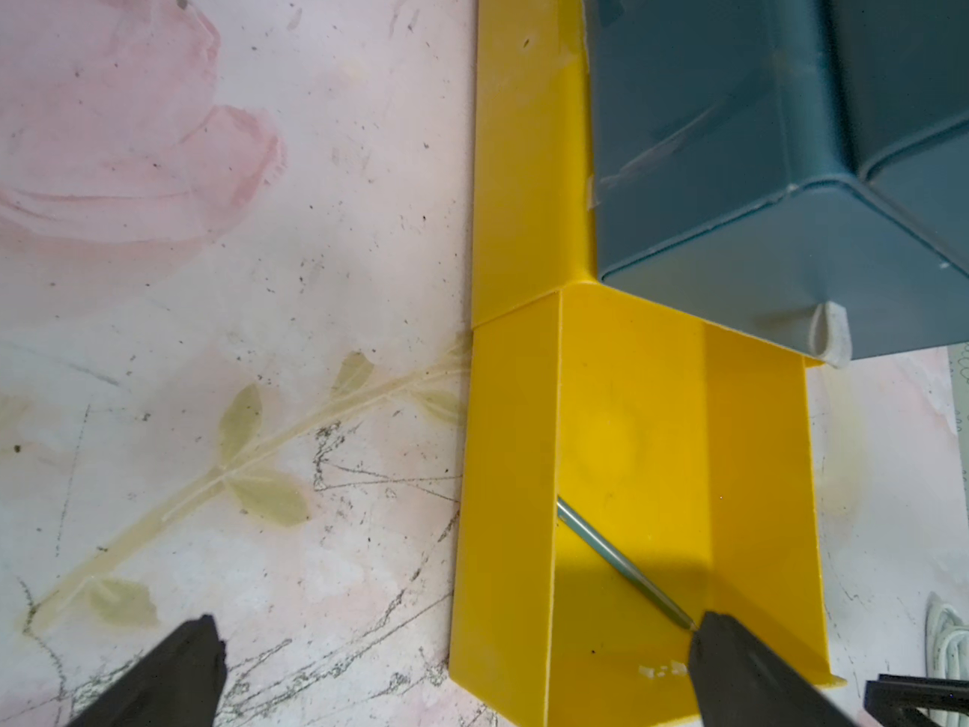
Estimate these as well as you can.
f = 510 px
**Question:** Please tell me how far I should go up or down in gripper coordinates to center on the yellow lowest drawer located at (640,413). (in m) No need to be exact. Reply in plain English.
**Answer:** The TCP, moving up or down in the end effector's frame to center on the yellow lowest drawer located at (640,413), needs to go 0.07 meters down.

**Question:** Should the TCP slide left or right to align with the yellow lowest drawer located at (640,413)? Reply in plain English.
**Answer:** It's right for the yellow lowest drawer located at (640,413).

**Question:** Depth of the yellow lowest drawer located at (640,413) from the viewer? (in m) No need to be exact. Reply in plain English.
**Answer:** The camera is 0.29 meters from the yellow lowest drawer located at (640,413).

